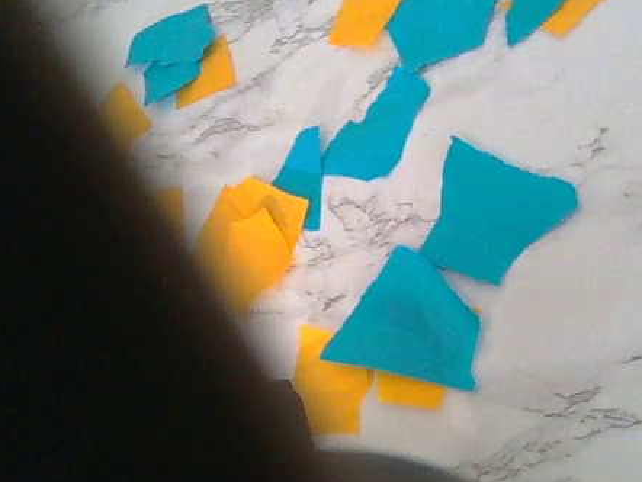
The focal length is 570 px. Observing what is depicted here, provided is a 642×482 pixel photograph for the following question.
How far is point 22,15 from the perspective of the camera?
0.59 m

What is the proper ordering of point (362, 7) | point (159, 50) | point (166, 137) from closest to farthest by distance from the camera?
point (362, 7)
point (166, 137)
point (159, 50)

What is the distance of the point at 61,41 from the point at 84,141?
0.447 feet

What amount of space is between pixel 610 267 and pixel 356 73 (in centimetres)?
19.0

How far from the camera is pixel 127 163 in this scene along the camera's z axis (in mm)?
435

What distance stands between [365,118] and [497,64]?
0.257 feet

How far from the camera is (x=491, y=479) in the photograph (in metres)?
0.24

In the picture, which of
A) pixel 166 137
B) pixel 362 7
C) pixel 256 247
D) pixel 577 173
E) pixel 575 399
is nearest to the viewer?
pixel 575 399

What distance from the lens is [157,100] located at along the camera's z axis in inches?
17.38

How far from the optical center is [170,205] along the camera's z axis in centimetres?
39.7

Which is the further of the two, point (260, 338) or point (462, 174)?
point (260, 338)

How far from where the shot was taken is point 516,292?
267mm

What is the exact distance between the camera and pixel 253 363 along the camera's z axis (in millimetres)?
319

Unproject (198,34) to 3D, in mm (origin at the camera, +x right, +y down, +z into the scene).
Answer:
(-93, -156, 442)

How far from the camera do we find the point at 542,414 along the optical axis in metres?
0.24

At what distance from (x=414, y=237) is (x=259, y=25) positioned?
0.21 meters

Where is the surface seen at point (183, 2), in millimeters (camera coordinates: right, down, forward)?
(-110, -191, 472)

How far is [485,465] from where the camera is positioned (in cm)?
24.6

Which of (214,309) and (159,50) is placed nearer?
(214,309)

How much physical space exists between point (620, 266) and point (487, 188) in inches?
2.90

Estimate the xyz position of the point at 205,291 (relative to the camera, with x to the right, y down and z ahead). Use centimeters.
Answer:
(-7.2, 3.1, 35.3)

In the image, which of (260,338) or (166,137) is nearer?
(260,338)
